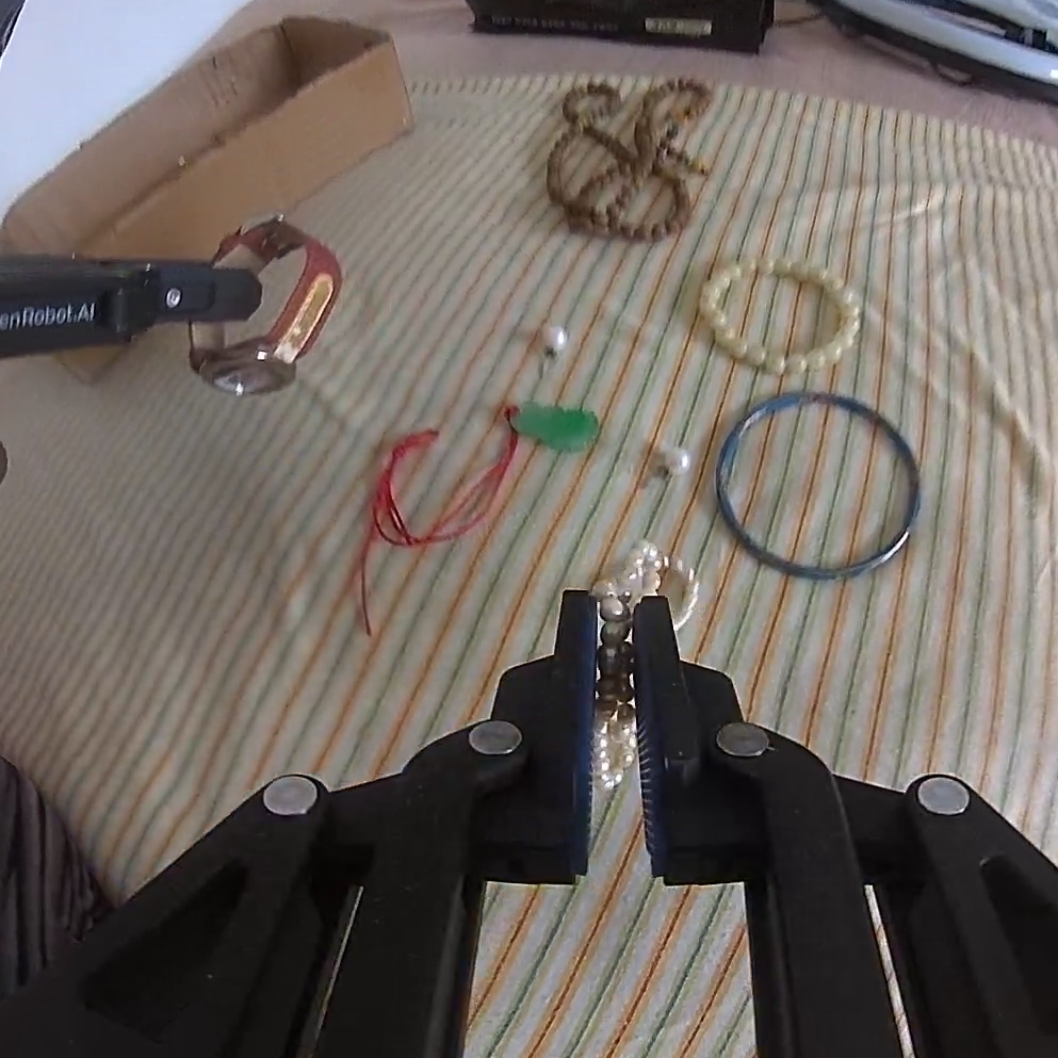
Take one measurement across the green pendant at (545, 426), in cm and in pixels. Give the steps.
True span ~ 3.0 cm
Edges: (512, 423), (597, 433)
Apparent span = sqrt((597 - 512)**2 + (433 - 423)**2) = 86 px
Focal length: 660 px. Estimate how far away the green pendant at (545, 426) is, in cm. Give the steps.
Distance = focal length * true span / apparent span = 660 * 3.0 / 86 = 23.0 cm
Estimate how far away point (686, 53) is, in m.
0.394
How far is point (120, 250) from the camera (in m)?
0.242
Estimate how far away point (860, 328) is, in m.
0.240
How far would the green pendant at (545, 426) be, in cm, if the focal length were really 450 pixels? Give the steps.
Distance = focal length * true span / apparent span = 450 * 3.0 / 86 = 15.7 cm
